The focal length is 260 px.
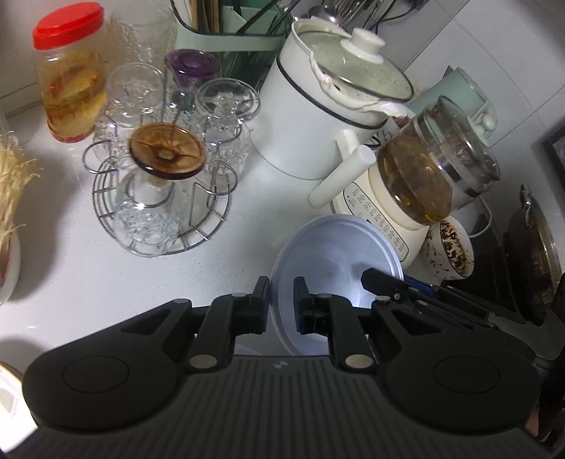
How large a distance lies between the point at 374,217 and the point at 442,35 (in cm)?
77.5

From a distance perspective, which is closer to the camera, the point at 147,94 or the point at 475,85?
the point at 147,94

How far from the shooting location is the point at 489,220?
621 mm

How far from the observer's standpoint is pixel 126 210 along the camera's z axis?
0.609 feet

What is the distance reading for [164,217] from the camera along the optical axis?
20.3 centimetres

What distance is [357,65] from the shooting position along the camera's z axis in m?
0.25

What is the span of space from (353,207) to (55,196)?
395 mm

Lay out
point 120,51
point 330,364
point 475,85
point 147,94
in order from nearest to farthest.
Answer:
1. point 330,364
2. point 147,94
3. point 120,51
4. point 475,85

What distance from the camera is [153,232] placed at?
0.20 meters

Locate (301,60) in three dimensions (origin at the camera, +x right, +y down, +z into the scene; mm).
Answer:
(22, -175, 248)

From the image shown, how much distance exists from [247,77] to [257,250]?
0.26 meters

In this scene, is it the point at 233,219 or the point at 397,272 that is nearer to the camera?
the point at 397,272

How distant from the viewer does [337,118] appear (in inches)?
10.83

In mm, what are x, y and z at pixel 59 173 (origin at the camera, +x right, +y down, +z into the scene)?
(-280, -60, 240)

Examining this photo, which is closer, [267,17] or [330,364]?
[330,364]

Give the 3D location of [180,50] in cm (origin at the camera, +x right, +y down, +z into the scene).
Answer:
(-10.7, -18.1, 22.3)

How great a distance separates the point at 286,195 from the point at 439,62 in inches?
31.07

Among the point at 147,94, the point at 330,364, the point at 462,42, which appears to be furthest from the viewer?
the point at 462,42

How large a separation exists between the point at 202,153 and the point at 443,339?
7.16 inches

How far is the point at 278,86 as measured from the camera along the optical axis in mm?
289

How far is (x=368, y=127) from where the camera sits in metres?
0.29

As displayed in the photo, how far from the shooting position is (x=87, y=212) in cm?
24.3

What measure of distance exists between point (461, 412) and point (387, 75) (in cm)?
32.9
